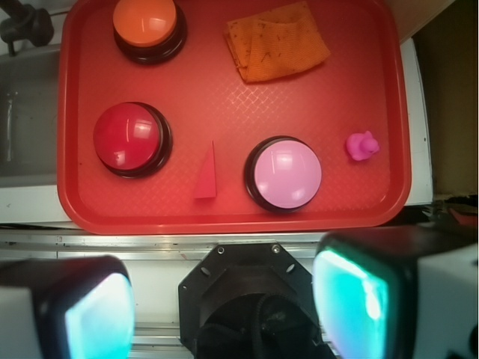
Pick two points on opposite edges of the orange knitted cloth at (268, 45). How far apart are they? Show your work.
Physical size ≈ 10.3 cm
Opposite edges: (232, 56), (318, 32)
Size in pixels = √((318 - 232)² + (56 - 32)²) = 89 px
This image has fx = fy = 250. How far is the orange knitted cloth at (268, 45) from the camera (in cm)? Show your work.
Distance from the camera = focal length × physical size / size in pixels = 250 × 10.3 / 89 = 28.9 cm
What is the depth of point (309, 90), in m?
0.284
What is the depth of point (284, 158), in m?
0.248
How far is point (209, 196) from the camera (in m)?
0.263
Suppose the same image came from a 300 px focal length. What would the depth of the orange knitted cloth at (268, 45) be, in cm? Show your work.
Distance from the camera = focal length × physical size / size in pixels = 300 × 10.3 / 89 = 34.7 cm
